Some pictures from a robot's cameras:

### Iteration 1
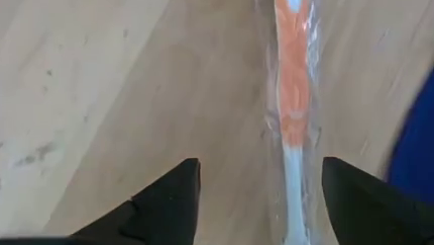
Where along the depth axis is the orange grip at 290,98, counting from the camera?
~12.4 centimeters
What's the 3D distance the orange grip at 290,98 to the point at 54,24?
~9.1 centimeters

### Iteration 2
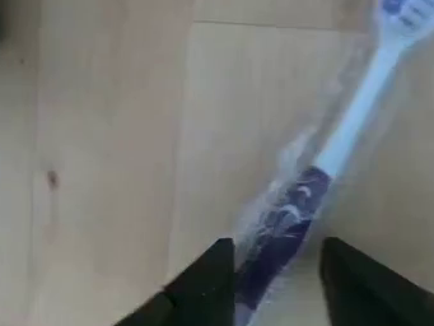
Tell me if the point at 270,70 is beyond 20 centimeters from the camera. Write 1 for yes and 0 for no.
0

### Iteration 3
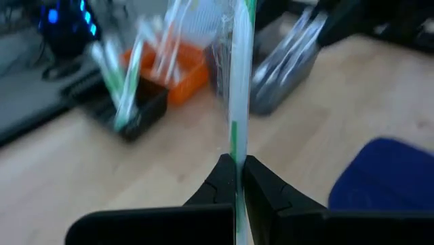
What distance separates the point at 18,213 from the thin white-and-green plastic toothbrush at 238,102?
~33.5 centimeters
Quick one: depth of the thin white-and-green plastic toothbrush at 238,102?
~9.7 centimeters
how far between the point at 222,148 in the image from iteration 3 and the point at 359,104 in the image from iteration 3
~24.8 centimeters
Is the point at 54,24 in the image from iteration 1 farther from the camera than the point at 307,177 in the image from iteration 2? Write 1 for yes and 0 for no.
1

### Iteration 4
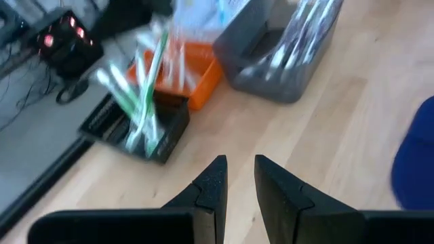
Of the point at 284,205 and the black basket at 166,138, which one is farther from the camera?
The black basket at 166,138
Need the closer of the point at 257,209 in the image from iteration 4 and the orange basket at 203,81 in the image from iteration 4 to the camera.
The point at 257,209 in the image from iteration 4
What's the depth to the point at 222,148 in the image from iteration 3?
~32.5 centimeters
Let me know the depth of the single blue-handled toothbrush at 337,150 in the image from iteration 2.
~8.6 centimeters
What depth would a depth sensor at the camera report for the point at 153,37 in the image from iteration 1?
~12.1 centimeters
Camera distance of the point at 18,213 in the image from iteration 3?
~27.3 centimeters
